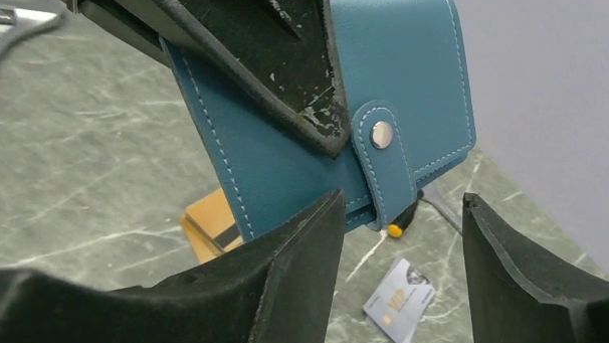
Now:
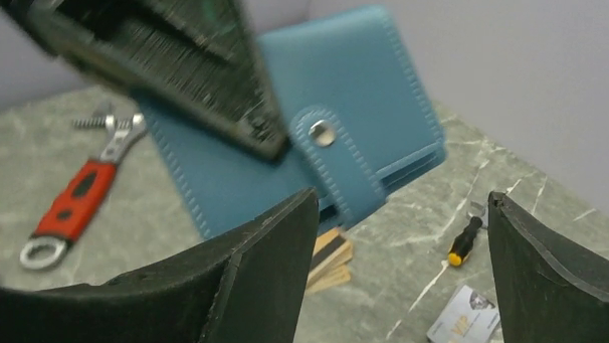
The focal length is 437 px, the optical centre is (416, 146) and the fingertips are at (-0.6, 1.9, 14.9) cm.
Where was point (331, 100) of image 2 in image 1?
[390, 93]
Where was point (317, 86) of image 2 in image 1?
[378, 73]
